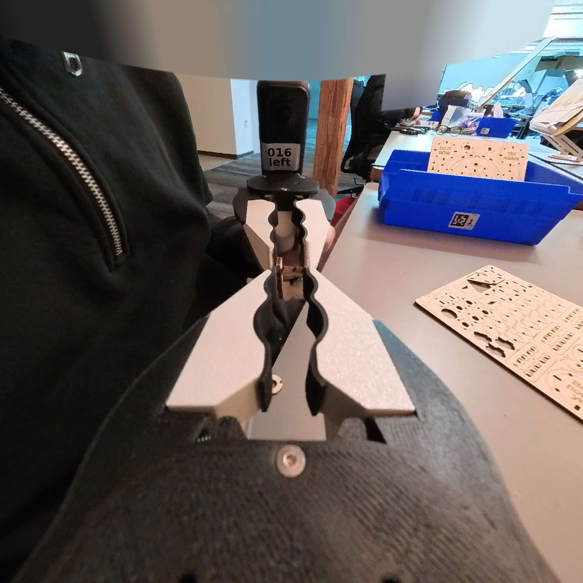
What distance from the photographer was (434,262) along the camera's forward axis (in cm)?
38.5

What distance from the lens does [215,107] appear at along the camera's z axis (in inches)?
139.50

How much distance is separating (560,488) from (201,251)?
0.324m

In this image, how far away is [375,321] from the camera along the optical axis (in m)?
0.093

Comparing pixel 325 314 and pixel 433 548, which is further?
pixel 325 314

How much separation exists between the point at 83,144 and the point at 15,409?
0.139 metres

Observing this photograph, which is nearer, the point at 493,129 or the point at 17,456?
the point at 17,456

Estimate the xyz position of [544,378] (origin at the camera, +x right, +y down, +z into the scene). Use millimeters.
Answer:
(234, 80, 226)

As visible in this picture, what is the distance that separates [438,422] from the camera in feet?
0.198

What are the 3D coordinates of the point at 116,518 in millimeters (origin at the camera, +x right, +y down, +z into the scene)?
(-30, 39, 42)

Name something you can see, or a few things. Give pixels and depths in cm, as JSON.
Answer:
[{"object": "blue bin", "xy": [473, 205], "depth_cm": 42.0}]

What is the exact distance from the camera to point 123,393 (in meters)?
0.161

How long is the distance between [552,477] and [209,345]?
0.251 m

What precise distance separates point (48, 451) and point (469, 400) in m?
0.295

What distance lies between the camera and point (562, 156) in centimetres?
94.7

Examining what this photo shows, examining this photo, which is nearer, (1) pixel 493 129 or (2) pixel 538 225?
(2) pixel 538 225

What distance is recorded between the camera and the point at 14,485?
0.122 meters

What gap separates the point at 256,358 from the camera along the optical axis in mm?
77
